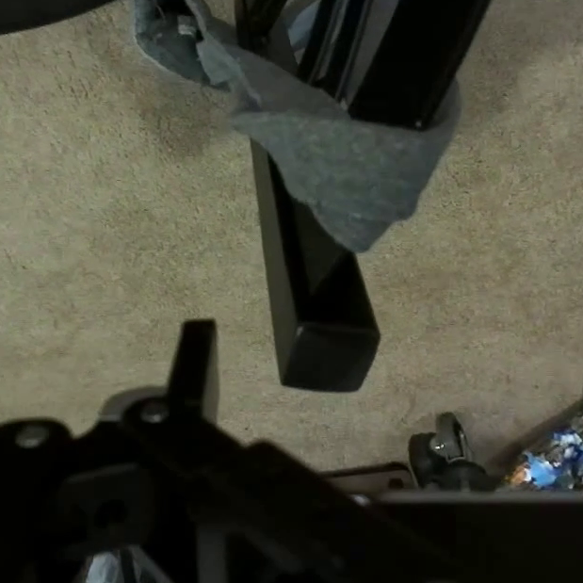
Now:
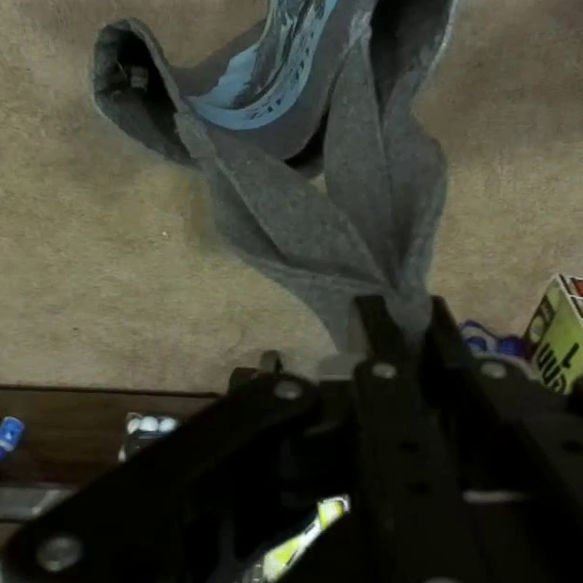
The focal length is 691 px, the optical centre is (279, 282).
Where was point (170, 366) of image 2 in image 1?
[345, 446]
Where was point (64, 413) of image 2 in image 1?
hidden
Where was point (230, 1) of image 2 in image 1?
hidden
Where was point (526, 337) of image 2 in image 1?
out of view
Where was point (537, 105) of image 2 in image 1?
out of view
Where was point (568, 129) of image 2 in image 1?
out of view
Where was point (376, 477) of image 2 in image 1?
on the gripper
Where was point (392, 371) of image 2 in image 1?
on the gripper
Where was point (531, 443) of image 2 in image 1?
on the gripper
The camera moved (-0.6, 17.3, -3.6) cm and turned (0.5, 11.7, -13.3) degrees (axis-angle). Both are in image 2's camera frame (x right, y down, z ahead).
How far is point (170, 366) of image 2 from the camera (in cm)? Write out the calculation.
Same point in image 1: (345, 446)
Lens distortion: small
With the camera's turn undone = (345, 446) rotated by (-0.5, -11.7, 13.3) degrees = (164, 448)
Shift in y = 448 - 366 = 82 px
Pixels from centre = 448 - 282 = 166 px
Depth = (focal length * move down - pixels from centre * move ahead) / shift = (691 * 17.3 - 166 * (-3.6)) / 82 = (11954.3 - (-597.6)) / 82 = 12551.9 / 82 = 153.1 cm
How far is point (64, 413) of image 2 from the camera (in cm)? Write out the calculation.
Same point in image 1: hidden, so can't triangulate
Depth ~ 159.1 cm
